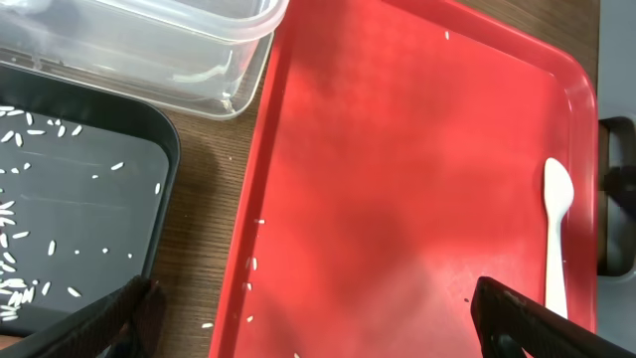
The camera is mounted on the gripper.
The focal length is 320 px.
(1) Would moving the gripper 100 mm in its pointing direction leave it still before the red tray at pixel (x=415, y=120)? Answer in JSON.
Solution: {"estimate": true}
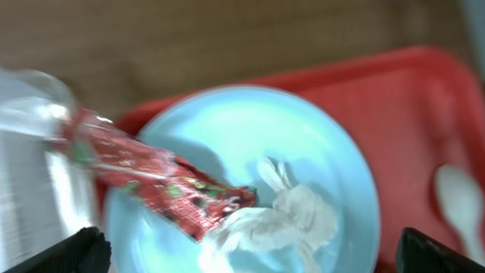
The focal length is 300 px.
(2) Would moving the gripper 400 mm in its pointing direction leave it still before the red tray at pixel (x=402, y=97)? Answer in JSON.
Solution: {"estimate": false}
